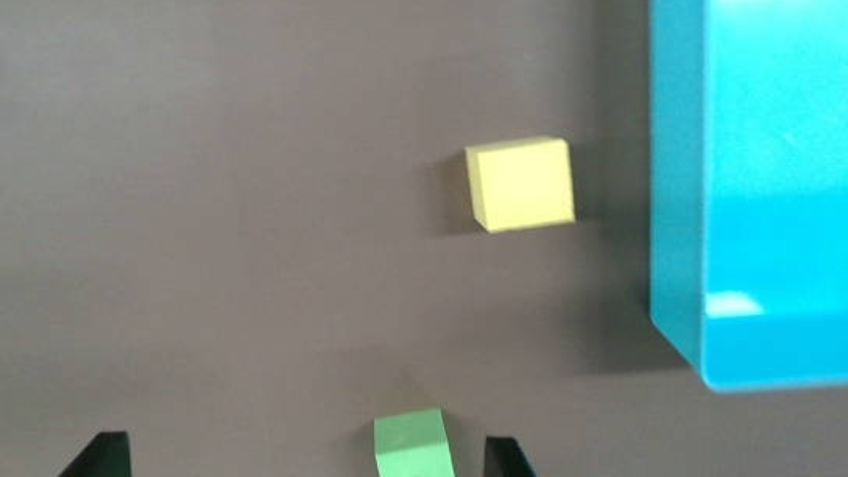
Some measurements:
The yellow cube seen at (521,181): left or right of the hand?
right
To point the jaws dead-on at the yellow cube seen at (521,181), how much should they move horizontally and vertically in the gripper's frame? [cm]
right by 13.5 centimetres, up by 6.3 centimetres
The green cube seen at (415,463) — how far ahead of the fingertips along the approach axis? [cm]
about 30.8 centimetres
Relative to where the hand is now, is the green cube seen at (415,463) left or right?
right
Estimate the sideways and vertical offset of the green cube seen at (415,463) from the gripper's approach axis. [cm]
right by 6.4 centimetres, down by 16.7 centimetres
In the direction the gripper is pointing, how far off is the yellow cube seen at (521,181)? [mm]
about 281 millimetres
